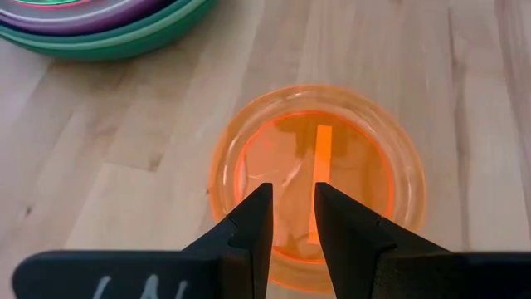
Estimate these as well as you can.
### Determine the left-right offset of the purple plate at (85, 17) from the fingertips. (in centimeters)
Left by 14.8 cm

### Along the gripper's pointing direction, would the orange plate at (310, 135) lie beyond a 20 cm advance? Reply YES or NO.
NO

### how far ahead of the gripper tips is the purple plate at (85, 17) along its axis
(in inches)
5.0 in

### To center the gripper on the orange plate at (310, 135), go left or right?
Right

